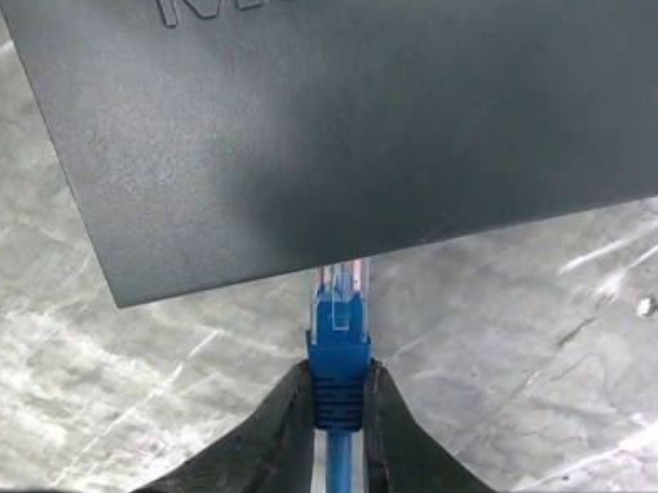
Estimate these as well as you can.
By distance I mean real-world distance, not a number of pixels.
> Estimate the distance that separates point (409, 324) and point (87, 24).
Around 89 millimetres, point to point.
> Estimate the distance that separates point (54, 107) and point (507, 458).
Around 129 millimetres, point to point.
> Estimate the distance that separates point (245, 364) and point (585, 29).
Around 101 millimetres, point to point.
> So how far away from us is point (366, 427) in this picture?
About 109 millimetres.
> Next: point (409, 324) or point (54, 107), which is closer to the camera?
Point (54, 107) is closest.
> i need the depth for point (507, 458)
Close to 162 millimetres.
